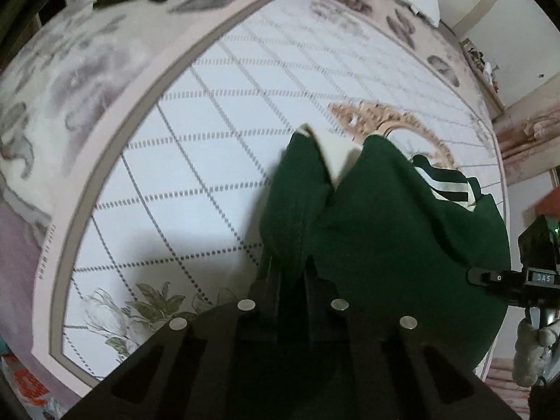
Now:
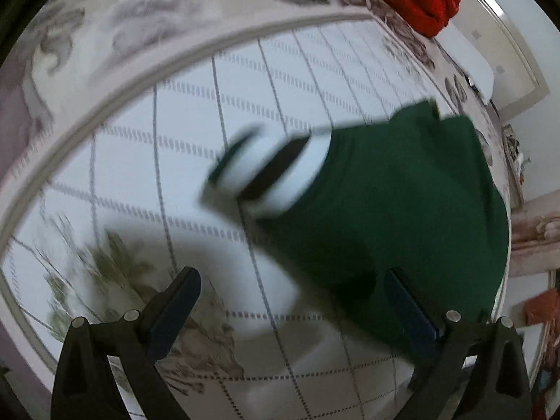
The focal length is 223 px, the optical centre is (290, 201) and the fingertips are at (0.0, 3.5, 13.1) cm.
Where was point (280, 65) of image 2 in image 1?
[218, 82]
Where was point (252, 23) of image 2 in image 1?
[180, 51]
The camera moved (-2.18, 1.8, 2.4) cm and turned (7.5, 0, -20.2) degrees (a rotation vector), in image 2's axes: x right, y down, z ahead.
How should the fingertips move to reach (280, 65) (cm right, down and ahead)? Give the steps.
Same point in image 1: (218, 82)
Lens distortion: large, but it mostly cancels out here
Without the rotation = (218, 82) rotated by (-7.5, 0, 20.2) degrees = (260, 101)
Shift in y = 101 - 65 = 36 px
Pixels from centre = 101 - 201 = -100 px
Depth = (focal length * move down - pixels from centre * move ahead) / shift = (223 * 1.8 - (-100) * 2.4) / 36 = (401.4 - (-240)) / 36 = 641.4 / 36 = 17.8 cm
Right of the camera ~ -0.9 cm
Down from the camera ~ -12.6 cm
Offset = (right, down, depth) - fingertips = (-0.9, -12.6, 17.8) - (0.0, 3.5, 13.1) = (-0.9, -16.1, 4.7) cm
Between the fingers? no
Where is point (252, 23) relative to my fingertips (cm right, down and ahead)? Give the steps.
Same point in image 1: (180, 51)
Lens distortion: large, but it mostly cancels out here
Without the rotation = (180, 51) rotated by (-7.5, 0, 20.2) degrees = (238, 64)
Shift in y = 64 - 23 = 41 px
Pixels from centre = 64 - 201 = -137 px
Depth = (focal length * move down - pixels from centre * move ahead) / shift = (223 * 1.8 - (-137) * 2.4) / 41 = (401.4 - (-328.8)) / 41 = 730.2 / 41 = 17.8 cm
Right of the camera ~ -4.0 cm
Down from the camera ~ -18.9 cm
Offset = (right, down, depth) - fingertips = (-4.0, -18.9, 17.8) - (0.0, 3.5, 13.1) = (-4.0, -22.4, 4.7) cm
Between the fingers? no
